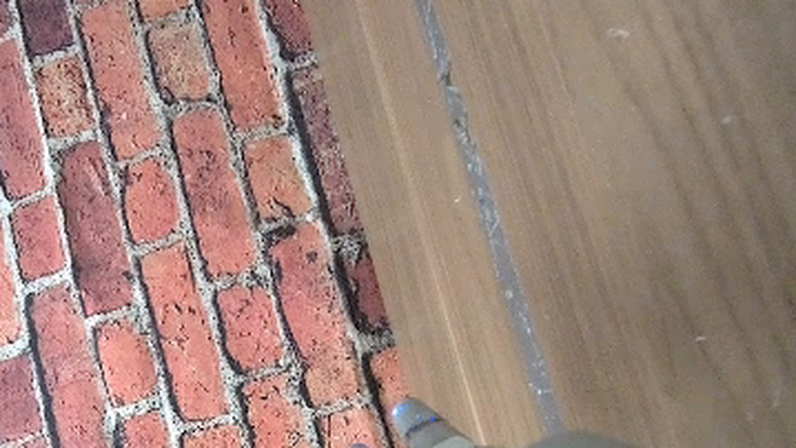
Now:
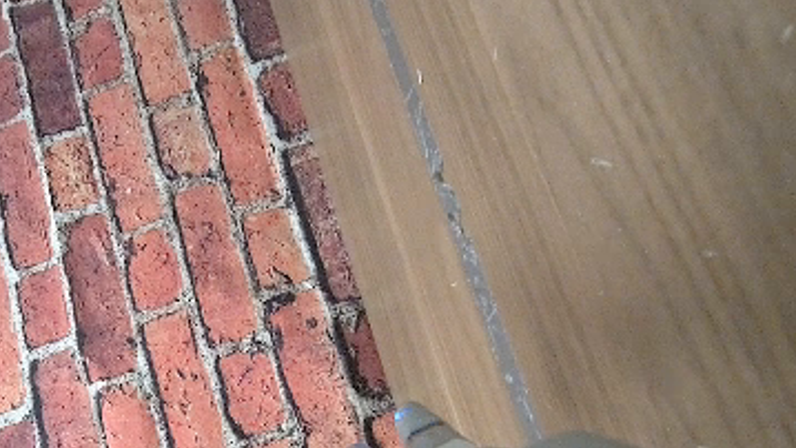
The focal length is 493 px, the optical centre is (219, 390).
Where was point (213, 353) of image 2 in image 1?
[211, 287]
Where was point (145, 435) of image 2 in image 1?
[142, 370]
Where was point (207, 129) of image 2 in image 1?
[206, 49]
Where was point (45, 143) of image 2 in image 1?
[36, 63]
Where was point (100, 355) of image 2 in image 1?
[96, 289]
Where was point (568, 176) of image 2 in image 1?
[582, 54]
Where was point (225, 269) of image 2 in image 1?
[223, 200]
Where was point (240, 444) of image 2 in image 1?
[237, 380]
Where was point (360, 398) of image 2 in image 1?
[359, 333]
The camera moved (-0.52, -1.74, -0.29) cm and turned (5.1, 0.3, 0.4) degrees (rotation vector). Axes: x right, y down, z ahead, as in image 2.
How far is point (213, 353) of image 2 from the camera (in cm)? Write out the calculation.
In image 1: (211, 287)
Lens distortion: small, but non-square pixels can throw off triangulation
Depth ≈ 54.5 cm
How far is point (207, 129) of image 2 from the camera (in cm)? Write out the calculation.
In image 1: (206, 49)
Lens distortion: small, but non-square pixels can throw off triangulation
Depth ≈ 59.1 cm
